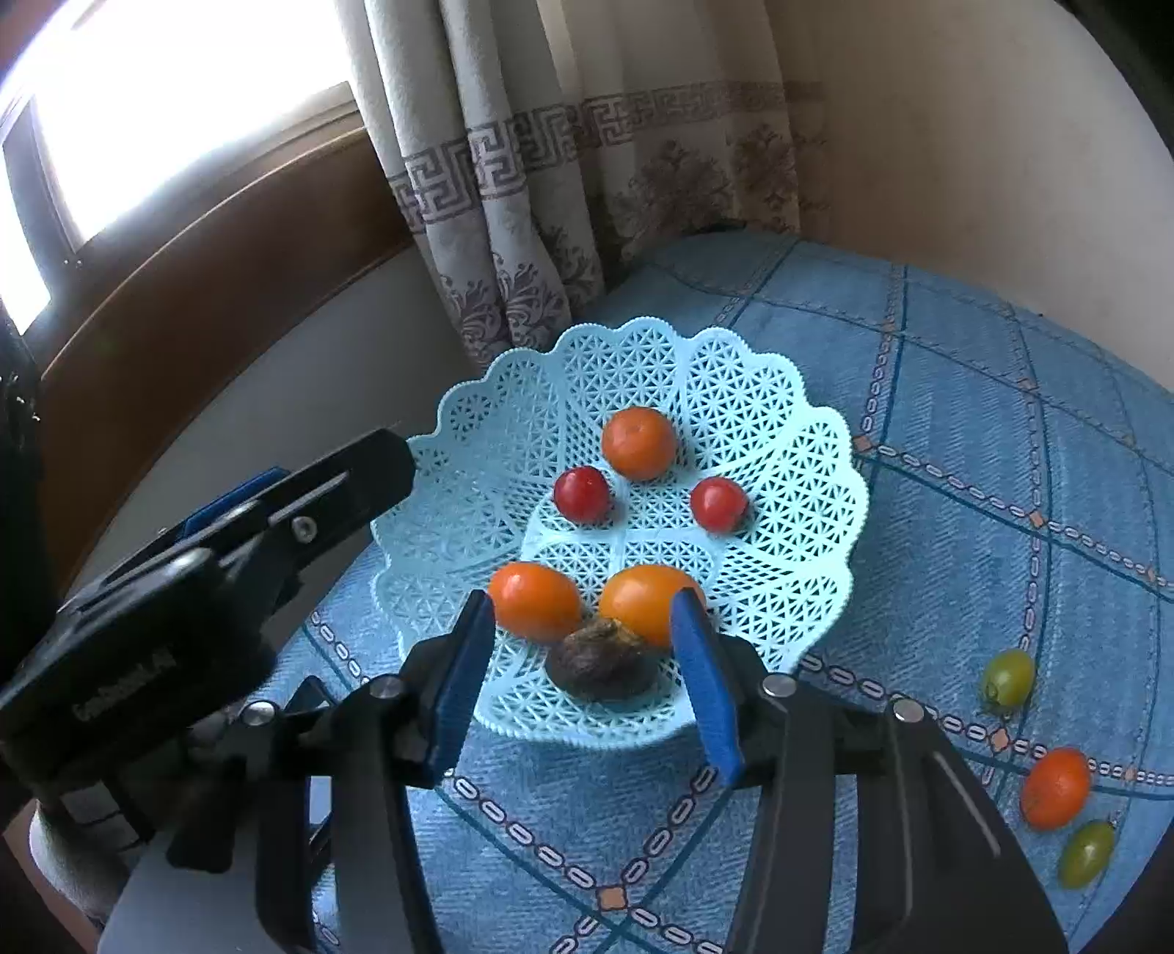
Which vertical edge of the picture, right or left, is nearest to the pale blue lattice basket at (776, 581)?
Right.
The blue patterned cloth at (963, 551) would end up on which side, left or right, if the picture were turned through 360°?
Right.
